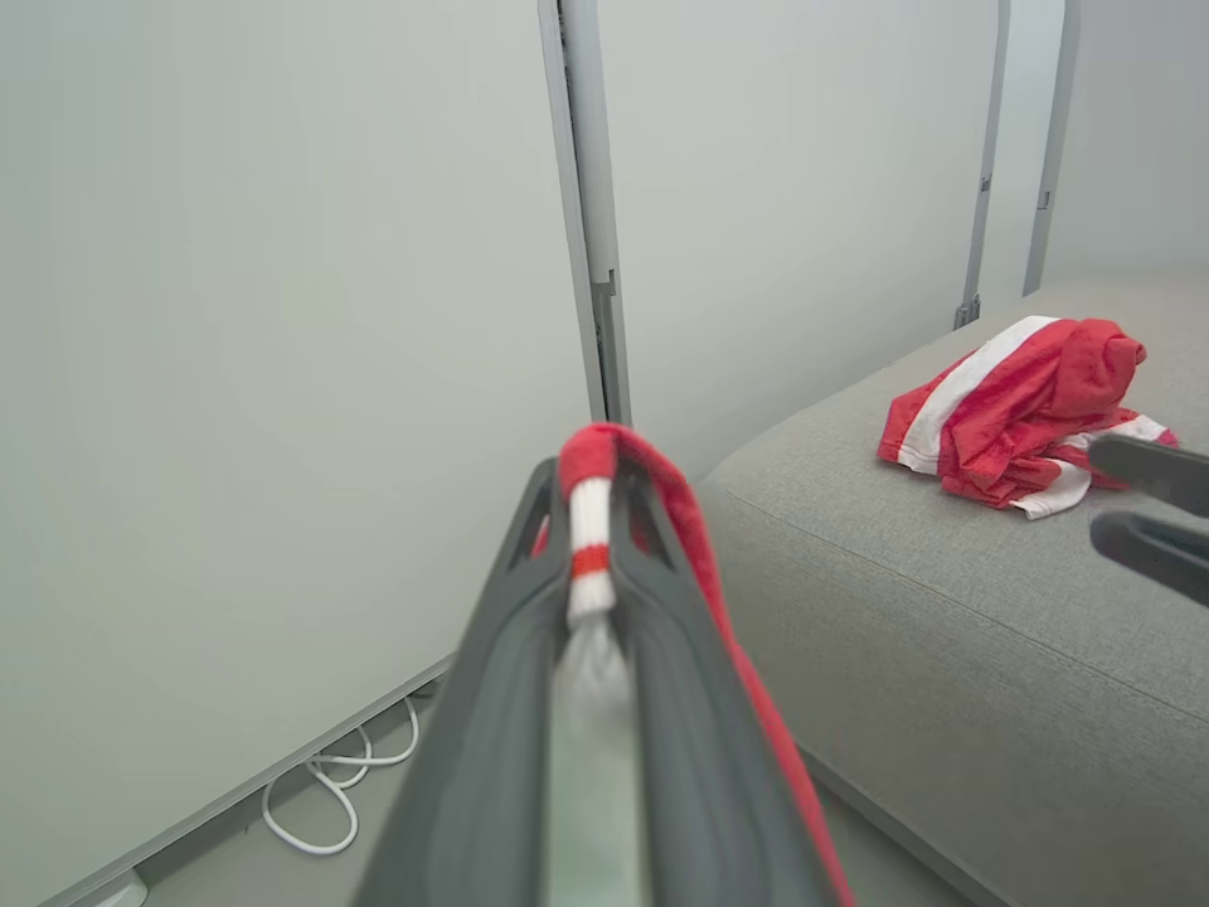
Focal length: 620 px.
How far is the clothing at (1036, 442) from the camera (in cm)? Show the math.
Actual span: about 14.2 cm
Edge pixels: (978, 349), (1075, 504)
Span in pixels = sqrt((1075 - 978)^2 + (504 - 349)^2) = 183 px
Distance from the camera = focal length * actual span / span in pixels = 620 * 14.2 / 183 = 48.1 cm
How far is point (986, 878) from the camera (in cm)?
44.9
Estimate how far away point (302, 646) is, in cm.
68.1
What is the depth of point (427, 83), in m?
0.60
